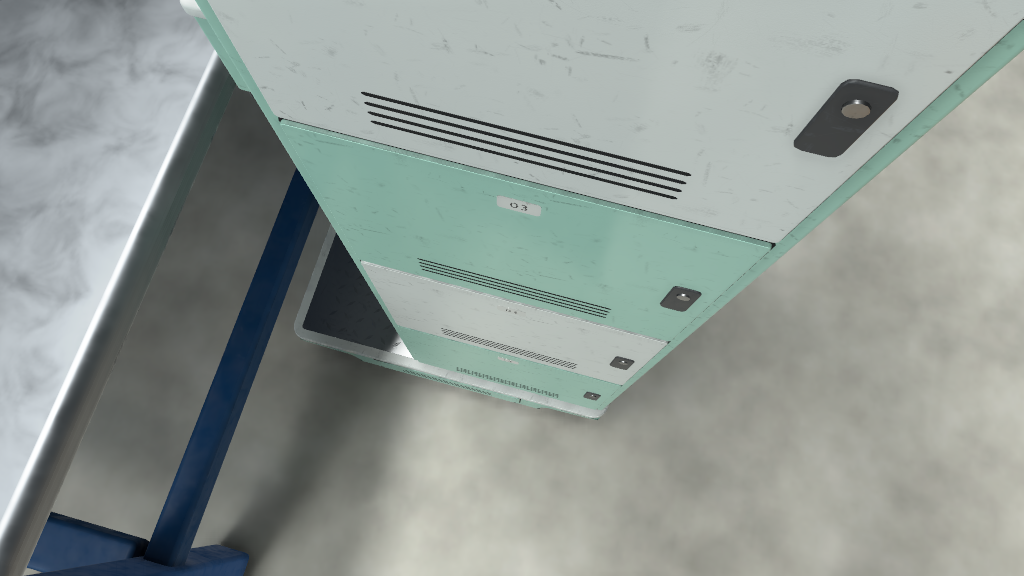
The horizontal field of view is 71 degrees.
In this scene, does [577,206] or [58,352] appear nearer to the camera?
[577,206]

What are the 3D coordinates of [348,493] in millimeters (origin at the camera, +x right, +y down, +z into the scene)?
(-337, 423, 1469)

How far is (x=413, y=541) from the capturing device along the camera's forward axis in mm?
1445

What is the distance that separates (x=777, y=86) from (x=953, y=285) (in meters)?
1.584

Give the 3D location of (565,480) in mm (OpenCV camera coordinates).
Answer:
(111, 401, 1485)

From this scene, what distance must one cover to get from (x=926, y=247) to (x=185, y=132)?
1.580 meters

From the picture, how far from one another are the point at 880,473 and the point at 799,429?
18.5 cm

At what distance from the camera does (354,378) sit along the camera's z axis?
5.040 ft

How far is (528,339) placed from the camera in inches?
36.04

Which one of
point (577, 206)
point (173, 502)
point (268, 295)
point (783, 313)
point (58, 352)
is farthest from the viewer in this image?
point (783, 313)

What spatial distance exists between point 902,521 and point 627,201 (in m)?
1.362

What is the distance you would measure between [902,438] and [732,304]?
44.9 centimetres

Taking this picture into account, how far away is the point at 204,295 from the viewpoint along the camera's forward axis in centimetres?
158.2

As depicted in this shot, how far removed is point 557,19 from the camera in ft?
1.015

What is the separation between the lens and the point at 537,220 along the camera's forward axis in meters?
0.531

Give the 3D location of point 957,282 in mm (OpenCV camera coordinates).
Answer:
(1015, -13, 1624)

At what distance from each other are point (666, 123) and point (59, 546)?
1.190 metres

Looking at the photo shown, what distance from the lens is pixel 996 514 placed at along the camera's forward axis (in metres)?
1.482

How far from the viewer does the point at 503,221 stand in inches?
21.68

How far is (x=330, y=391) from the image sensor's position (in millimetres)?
1527

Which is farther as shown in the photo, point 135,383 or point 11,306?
point 135,383

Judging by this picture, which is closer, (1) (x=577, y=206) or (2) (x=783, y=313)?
(1) (x=577, y=206)

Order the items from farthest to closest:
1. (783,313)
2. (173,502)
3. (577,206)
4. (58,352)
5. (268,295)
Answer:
1. (783,313)
2. (268,295)
3. (173,502)
4. (58,352)
5. (577,206)
